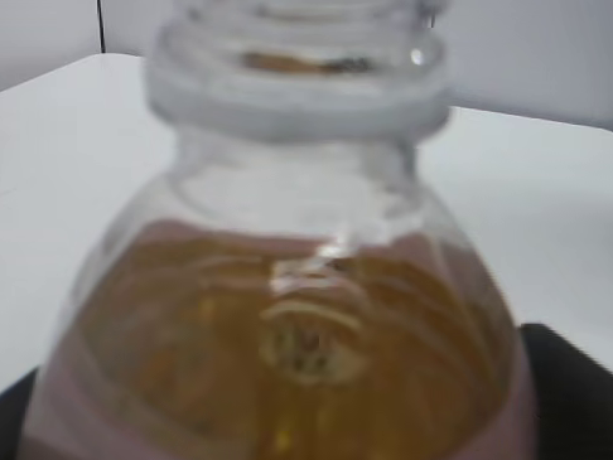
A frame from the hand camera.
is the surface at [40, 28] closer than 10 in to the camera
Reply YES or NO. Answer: NO
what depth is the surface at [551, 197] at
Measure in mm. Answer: 326 mm
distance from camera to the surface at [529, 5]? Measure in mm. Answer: 390 mm
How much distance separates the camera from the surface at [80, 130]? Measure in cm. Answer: 36.2 cm
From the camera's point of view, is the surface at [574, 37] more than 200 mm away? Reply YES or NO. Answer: YES
